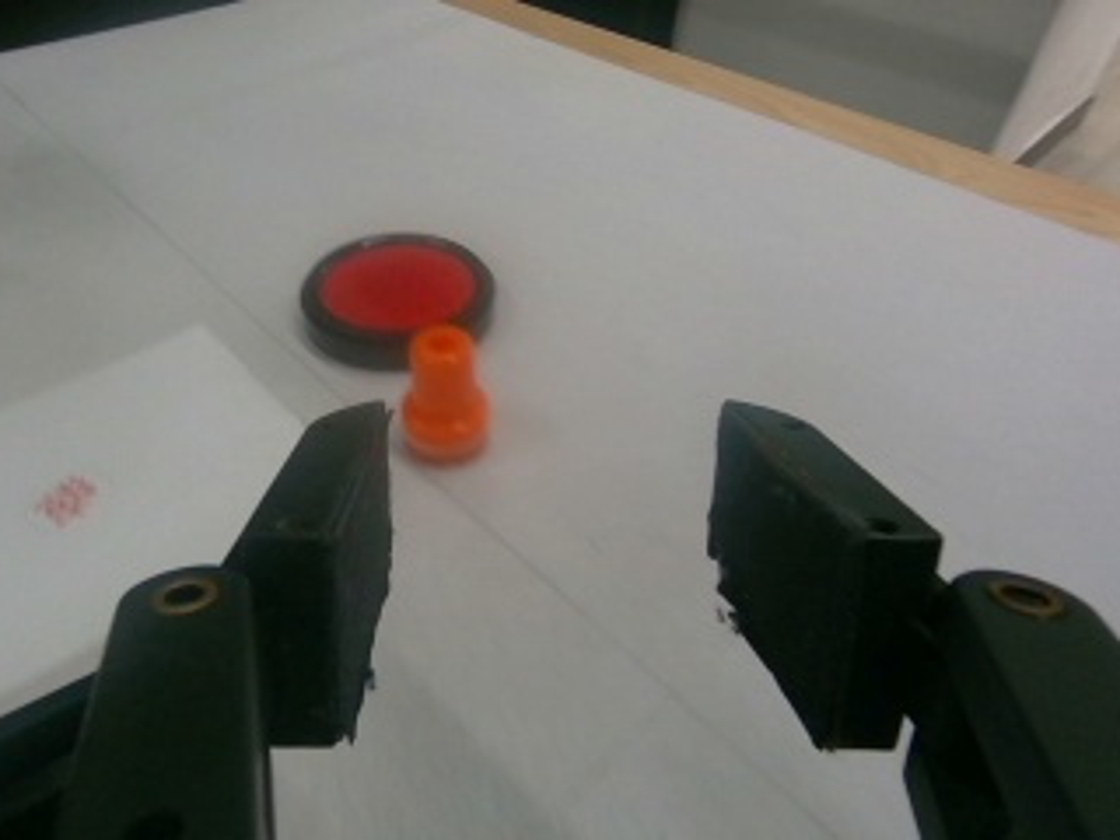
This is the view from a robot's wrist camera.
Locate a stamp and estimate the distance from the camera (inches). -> (442, 400), 8.6 inches
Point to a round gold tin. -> not in view
